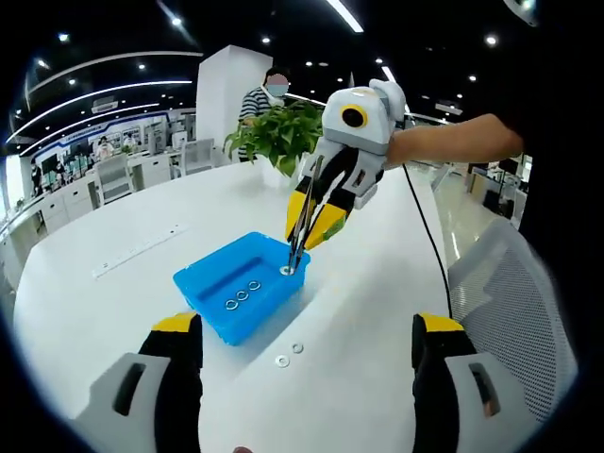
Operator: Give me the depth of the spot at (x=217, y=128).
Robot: I'd say 276.4 centimeters.
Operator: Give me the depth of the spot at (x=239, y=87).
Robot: I'd say 259.4 centimeters.
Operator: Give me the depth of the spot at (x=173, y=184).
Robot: I'd say 79.8 centimeters.
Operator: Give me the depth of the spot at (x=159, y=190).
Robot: I'd say 72.1 centimeters.
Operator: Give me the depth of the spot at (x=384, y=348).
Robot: I'd say 20.2 centimeters.
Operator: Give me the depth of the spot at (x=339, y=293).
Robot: I'd say 29.3 centimeters.
